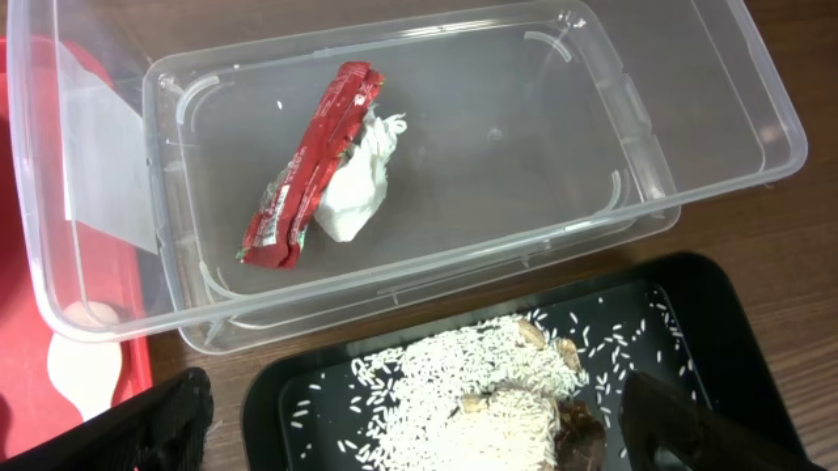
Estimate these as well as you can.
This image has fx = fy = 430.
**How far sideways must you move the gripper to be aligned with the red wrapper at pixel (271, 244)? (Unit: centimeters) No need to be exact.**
Roughly 7 cm to the left.

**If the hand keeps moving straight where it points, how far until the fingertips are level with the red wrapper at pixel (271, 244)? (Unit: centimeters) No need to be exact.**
The red wrapper at pixel (271, 244) is 11 cm ahead.

